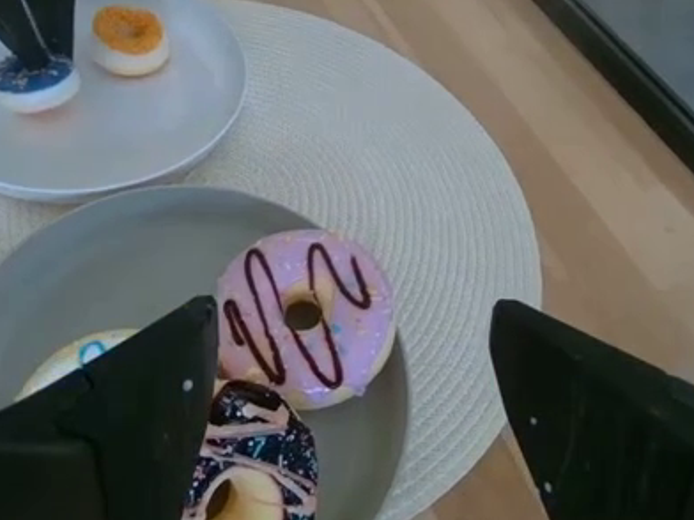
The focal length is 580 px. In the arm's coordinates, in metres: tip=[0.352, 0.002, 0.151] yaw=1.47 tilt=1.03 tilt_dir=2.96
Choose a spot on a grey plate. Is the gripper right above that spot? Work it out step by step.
Grey plate: at (135, 252)
Going straight down, the gripper lands at: (294, 495)
Error right in the picture: about -0.077 m
Error up in the picture: about 0.115 m
Picture right, in the arm's axes = (cos(yaw), sin(yaw)) = (cos(1.47), sin(1.47)) = (0.101, 0.995)
Picture up, in the arm's axes = (-sin(yaw), cos(yaw)) = (-0.995, 0.101)
Move = error right * picture right + error up * picture up = -0.077 * (0.101, 0.995) + 0.115 * (-0.995, 0.101) = (-0.122, -0.065) m
New position = tip + move = (0.352, 0.002) + (-0.122, -0.065) = (0.230, -0.063) m
Length of the move = sqrt((-0.122)^2 + (-0.065)^2) = 0.138 m
Lined up (within 0.02 m)? 0.138 >= 0.02, so no
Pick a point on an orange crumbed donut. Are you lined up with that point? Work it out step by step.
Orange crumbed donut: at (126, 27)
Going straight down, the gripper lands at: (294, 495)
Error right in the picture: about -0.108 m
Error up in the picture: about 0.267 m
Picture right, in the arm's axes = (cos(yaw), sin(yaw)) = (cos(1.47), sin(1.47)) = (0.101, 0.995)
Picture up, in the arm's axes = (-sin(yaw), cos(yaw)) = (-0.995, 0.101)
Move = error right * picture right + error up * picture up = -0.108 * (0.101, 0.995) + 0.267 * (-0.995, 0.101) = (-0.277, -0.080) m
New position = tip + move = (0.352, 0.002) + (-0.277, -0.080) = (0.075, -0.078) m
Length of the move = sqrt((-0.277)^2 + (-0.080)^2) = 0.288 m
Lined up (within 0.02 m)? 0.288 >= 0.02, so no
